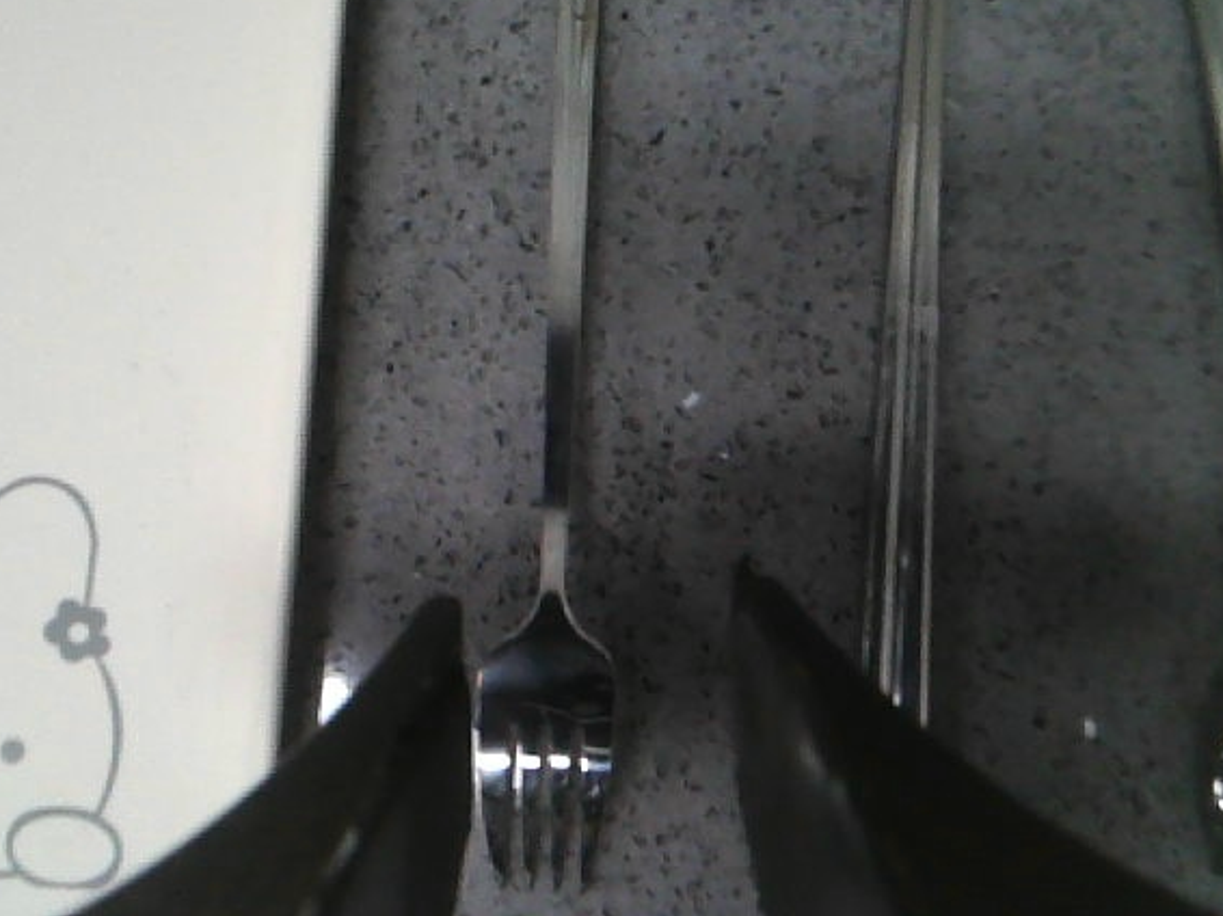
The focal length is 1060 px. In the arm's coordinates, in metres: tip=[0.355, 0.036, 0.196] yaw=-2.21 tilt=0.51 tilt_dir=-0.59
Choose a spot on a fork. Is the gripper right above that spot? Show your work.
Fork: pixel (541, 724)
Going straight down, the gripper lands at: (618, 614)
Gap right in the picture: about -0.013 m
Gap up in the picture: about -0.017 m
Picture right, in the arm's axes = (cos(yaw), sin(yaw)) = (cos(-2.21), sin(-2.21)) = (-0.597, -0.803)
Picture up, in the arm's axes = (-sin(yaw), cos(yaw)) = (0.803, -0.597)
Move = gap right * picture right + gap up * picture up = -0.013 * (-0.597, -0.803) + (-0.017) * (0.803, -0.597) = (-0.006, 0.021) m
Target = tip + move = (0.355, 0.036) + (-0.006, 0.021) = (0.349, 0.057) m
Distance to move = sqrt((-0.006)^2 + 0.021^2) = 0.022 m
Lined up (within 0.02 m)? 0.022 >= 0.02, so no
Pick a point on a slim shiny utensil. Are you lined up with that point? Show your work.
Slim shiny utensil: pixel (897, 638)
Going straight down, the gripper lands at: (618, 614)
Gap right in the picture: about 0.051 m
Gap up in the picture: about -0.005 m
Picture right, in the arm's axes = (cos(yaw), sin(yaw)) = (cos(-2.21), sin(-2.21)) = (-0.597, -0.803)
Picture up, in the arm's axes = (-sin(yaw), cos(yaw)) = (0.803, -0.597)
Move = gap right * picture right + gap up * picture up = 0.051 * (-0.597, -0.803) + (-0.005) * (0.803, -0.597) = (-0.034, -0.038) m
Target = tip + move = (0.355, 0.036) + (-0.034, -0.038) = (0.321, -0.002) m
Distance to move = sqrt((-0.034)^2 + (-0.038)^2) = 0.051 m
Lined up (within 0.02 m)? 0.051 >= 0.02, so no
